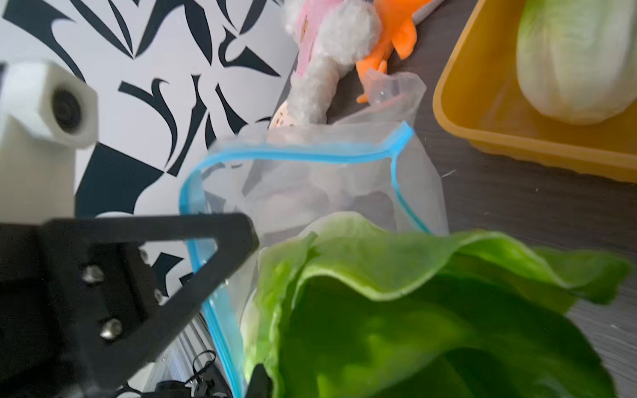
The segment joining the surface at <121, 361> and the surface at <243, 250> has a length of 5.8 centimetres.
Checking the surface at <597, 68> against the surface at <291, 7>, the farther from the camera turns out to be the surface at <291, 7>.
In the depth comparison of the surface at <172, 70> and the surface at <337, 10>, the closer one is the surface at <337, 10>.
From where the picture was taken, the surface at <121, 361> is about 9.6 centimetres away.
The z-distance from the camera to the surface at <150, 33> is 53.5 centimetres.
